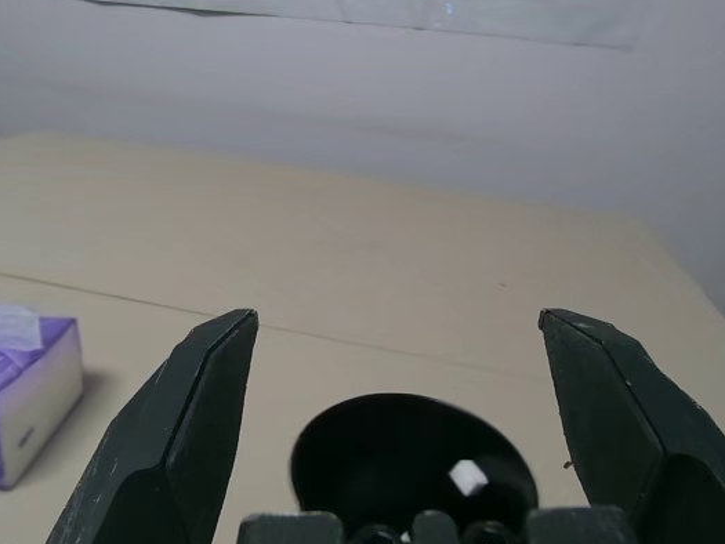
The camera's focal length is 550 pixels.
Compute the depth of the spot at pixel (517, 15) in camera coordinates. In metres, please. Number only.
1.244

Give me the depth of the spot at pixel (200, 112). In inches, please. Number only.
56.8

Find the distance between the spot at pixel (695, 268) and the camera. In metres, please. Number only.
1.397

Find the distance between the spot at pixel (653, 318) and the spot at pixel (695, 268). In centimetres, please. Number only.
92.7

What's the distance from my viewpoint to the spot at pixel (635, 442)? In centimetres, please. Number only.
8.6

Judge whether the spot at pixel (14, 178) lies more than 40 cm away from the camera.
yes

